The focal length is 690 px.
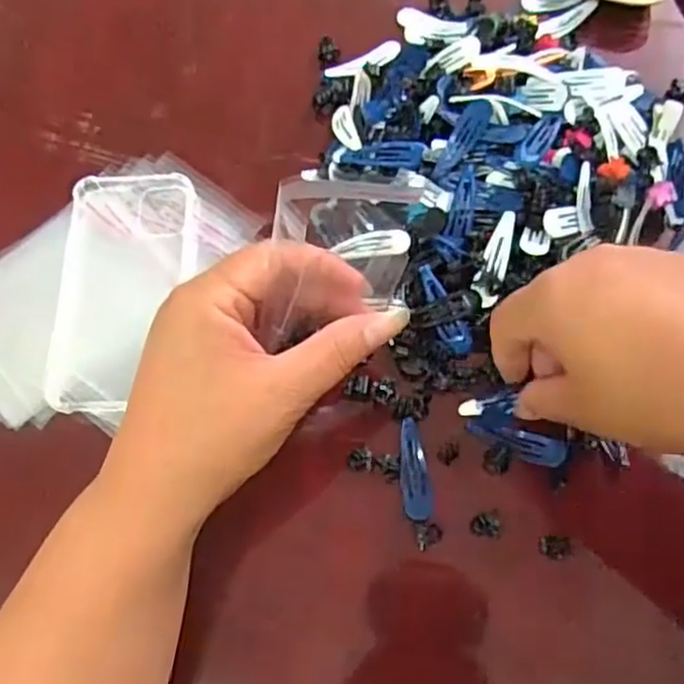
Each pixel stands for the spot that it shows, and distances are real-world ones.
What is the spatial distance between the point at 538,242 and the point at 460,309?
0.051 m

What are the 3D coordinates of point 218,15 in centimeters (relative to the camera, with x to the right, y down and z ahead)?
(-7.8, -20.7, 43.5)

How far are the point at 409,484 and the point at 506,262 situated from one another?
11.8cm

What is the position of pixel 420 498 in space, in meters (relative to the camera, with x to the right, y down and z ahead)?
(0.036, 0.073, 0.319)

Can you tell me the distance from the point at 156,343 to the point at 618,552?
0.721 ft

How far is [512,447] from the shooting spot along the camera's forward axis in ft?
1.055

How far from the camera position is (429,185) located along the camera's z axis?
34.9cm

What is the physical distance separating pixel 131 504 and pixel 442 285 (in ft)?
0.588

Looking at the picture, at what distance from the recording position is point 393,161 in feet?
1.173

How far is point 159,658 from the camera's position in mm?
276

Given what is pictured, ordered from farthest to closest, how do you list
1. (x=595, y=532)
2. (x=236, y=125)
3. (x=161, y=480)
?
(x=236, y=125) → (x=595, y=532) → (x=161, y=480)

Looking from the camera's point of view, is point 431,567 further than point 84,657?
Yes

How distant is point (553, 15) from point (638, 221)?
0.154 meters

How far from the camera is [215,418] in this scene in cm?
25.0

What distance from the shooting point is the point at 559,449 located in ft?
1.029

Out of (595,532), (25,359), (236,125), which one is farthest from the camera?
(236,125)

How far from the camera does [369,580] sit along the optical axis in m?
0.320

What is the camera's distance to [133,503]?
0.825 ft

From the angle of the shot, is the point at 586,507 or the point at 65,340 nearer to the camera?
the point at 586,507

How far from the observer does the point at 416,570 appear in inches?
12.57

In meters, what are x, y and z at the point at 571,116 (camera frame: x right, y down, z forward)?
(0.118, -0.116, 0.353)

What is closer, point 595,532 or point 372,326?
point 372,326

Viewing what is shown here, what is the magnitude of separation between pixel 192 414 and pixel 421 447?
0.125m
